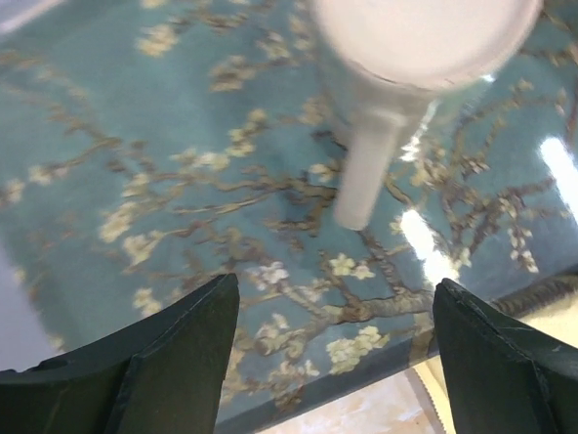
[INFO] the mug distance (gripper tips): 8.2 cm
[INFO] remaining stroke from the fingertips to the tray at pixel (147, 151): 14.4 cm
[INFO] the tray lateral displacement from the fingertips: left: 12.5 cm
